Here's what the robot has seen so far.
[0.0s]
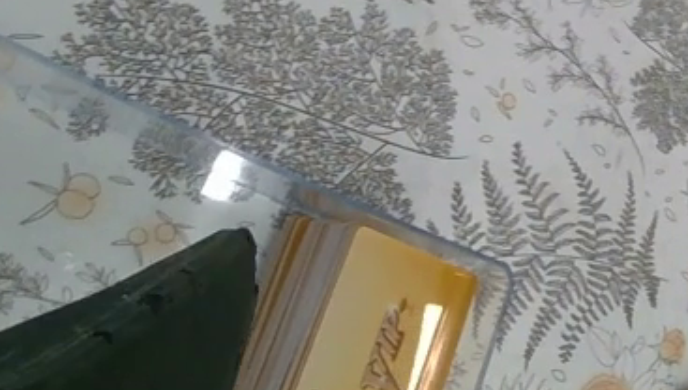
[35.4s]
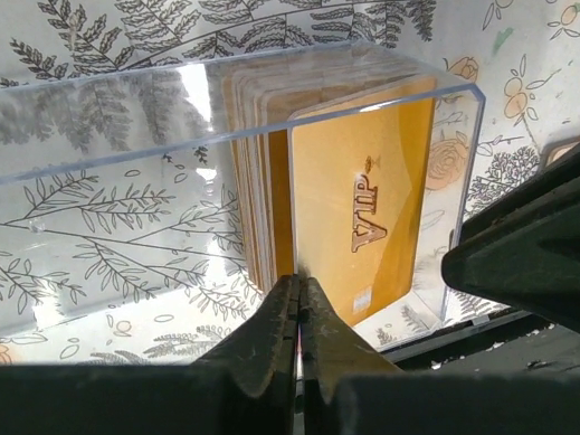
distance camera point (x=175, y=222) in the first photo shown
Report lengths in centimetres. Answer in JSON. {"result_cm": 29.7}
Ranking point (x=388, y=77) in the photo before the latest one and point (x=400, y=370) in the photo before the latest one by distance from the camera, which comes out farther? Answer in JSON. {"result": "point (x=388, y=77) in the photo before the latest one"}
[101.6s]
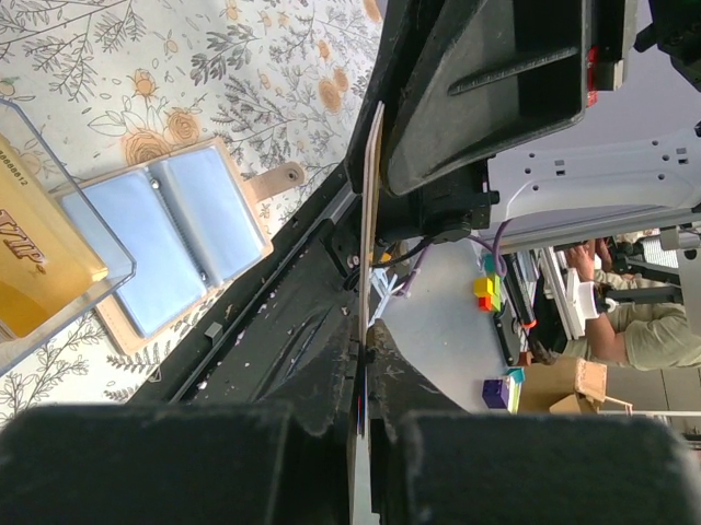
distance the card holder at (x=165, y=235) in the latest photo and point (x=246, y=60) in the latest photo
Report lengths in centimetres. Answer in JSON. {"result_cm": 20.0}
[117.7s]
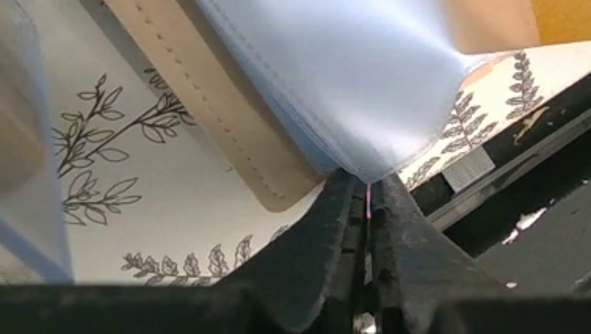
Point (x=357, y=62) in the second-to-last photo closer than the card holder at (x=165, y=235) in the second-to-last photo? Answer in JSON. {"result": false}
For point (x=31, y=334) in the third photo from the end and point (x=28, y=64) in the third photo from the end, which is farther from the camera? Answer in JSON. {"result": "point (x=31, y=334) in the third photo from the end"}
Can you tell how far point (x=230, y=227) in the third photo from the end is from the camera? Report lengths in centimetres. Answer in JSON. {"result_cm": 19.6}
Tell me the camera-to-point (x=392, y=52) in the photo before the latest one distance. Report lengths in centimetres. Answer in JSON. {"result_cm": 14.9}
